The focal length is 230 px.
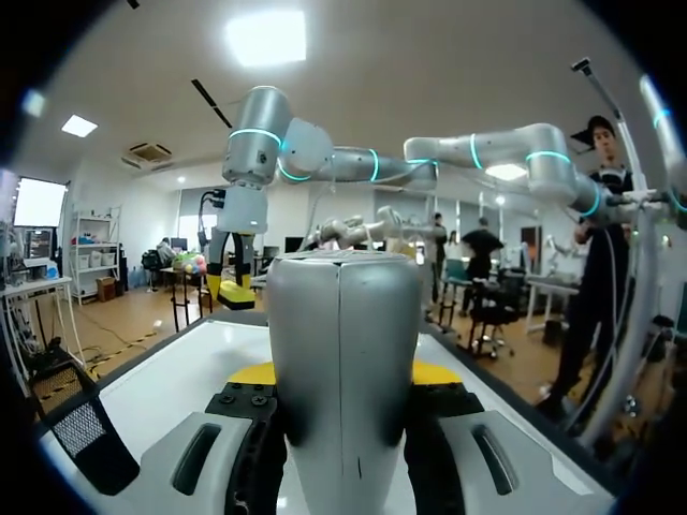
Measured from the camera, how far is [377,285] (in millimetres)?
63

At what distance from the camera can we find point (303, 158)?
1.284ft

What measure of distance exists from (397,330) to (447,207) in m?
5.01

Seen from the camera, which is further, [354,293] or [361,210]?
[361,210]

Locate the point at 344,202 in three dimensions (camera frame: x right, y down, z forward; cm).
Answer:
(-10.2, -134.6, 468.1)

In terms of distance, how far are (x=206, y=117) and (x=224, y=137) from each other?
2.191 feet

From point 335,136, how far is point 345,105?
2.686ft

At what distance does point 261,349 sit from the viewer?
16.32 inches

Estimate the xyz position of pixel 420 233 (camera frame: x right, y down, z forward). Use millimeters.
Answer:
(599, -273, 1834)

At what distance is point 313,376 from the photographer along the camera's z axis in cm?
6.4

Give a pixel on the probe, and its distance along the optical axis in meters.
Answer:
[344,365], 0.062 meters

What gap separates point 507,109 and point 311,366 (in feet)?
9.71

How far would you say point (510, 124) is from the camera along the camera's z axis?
6.146 ft

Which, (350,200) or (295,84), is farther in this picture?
(350,200)

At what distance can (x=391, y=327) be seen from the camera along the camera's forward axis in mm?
65

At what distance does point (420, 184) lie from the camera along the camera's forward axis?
2.000 ft

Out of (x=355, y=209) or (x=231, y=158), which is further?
(x=355, y=209)

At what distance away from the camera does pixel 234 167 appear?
310 mm
